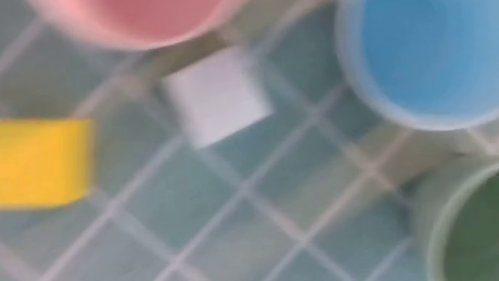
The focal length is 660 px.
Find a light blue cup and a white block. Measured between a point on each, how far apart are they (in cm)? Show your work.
Light blue cup: at (452, 17), depth ≈ 31.3 cm
White block: at (218, 99), depth ≈ 28.9 cm
Gap across the image ≈ 11.4 cm
Depth gap = 31.3 - 28.9 = 2.4 cm
Distance = sqrt(gap across the image^2 + depth gap^2) = sqrt(11.4^2 + 2.4^2) = 11.6 cm
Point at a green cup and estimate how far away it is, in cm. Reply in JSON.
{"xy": [474, 254], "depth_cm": 32.6}
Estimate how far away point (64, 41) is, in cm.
31.3
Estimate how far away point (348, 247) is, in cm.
33.7
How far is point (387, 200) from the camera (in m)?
0.337
